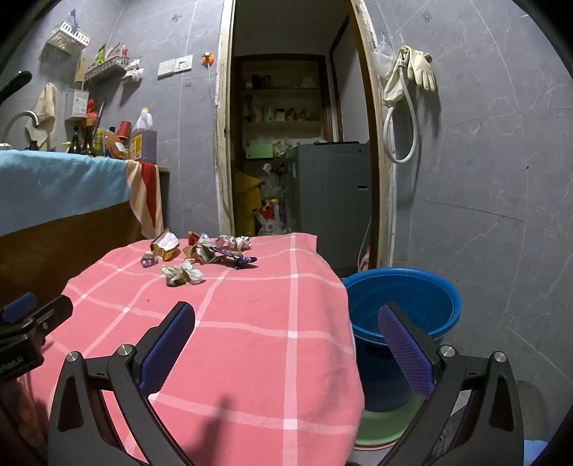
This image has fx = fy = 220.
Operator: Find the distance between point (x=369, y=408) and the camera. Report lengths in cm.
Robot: around 35.6 cm
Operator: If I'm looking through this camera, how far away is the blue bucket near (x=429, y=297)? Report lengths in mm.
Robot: around 414 mm
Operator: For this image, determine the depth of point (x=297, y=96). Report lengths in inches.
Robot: around 74.4 in
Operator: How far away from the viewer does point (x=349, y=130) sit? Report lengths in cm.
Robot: around 161.0 cm
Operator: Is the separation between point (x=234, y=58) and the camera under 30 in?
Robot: nope
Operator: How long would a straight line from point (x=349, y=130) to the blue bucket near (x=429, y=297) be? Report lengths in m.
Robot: around 1.592 m
